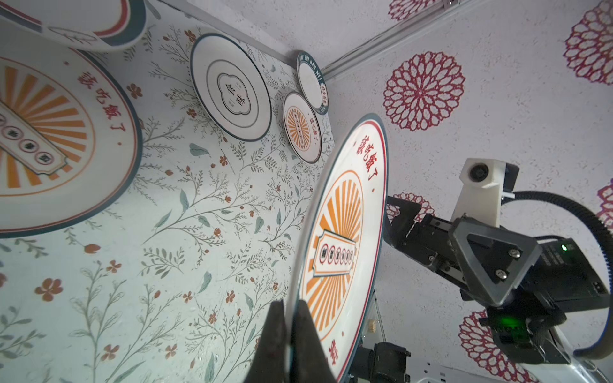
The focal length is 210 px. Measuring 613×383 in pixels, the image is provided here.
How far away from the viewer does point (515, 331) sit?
26.5cm

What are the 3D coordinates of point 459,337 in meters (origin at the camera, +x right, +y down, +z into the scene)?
(0.565, 0.454, 0.701)

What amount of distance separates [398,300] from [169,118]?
89.6 cm

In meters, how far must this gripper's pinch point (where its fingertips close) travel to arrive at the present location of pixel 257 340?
0.322

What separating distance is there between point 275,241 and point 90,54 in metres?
0.361

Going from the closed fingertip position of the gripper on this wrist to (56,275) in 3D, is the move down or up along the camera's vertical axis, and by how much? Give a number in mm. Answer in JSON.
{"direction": "down", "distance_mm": 22}

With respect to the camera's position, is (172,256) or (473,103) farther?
(473,103)

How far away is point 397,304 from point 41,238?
0.945 m

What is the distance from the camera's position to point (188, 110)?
0.325m

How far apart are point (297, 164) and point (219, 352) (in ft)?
1.250

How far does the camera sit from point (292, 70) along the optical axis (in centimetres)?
60.2

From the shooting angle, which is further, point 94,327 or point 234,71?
point 234,71

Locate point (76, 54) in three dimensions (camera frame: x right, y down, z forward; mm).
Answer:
(-215, -130, 217)

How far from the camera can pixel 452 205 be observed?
65.6 centimetres

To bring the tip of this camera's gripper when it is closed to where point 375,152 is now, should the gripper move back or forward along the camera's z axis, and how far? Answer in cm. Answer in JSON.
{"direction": "forward", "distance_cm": 7.5}

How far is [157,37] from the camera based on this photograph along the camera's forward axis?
0.305 m

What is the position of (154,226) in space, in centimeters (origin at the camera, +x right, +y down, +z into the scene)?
(-16.4, 4.2, 26.2)

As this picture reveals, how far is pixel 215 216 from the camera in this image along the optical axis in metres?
0.331

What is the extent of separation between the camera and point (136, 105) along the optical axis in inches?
10.56

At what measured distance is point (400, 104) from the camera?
0.688 metres

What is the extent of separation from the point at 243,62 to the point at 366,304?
0.440 m

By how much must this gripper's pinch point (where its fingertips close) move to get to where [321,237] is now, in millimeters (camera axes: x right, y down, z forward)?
(20, -24, 31)

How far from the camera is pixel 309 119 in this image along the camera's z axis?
0.612 meters

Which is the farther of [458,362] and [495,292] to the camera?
[458,362]

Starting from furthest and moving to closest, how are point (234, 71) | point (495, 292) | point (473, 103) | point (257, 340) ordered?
point (473, 103)
point (234, 71)
point (257, 340)
point (495, 292)

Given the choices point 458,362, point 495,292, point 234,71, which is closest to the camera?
point 495,292

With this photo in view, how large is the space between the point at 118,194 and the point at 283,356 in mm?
243
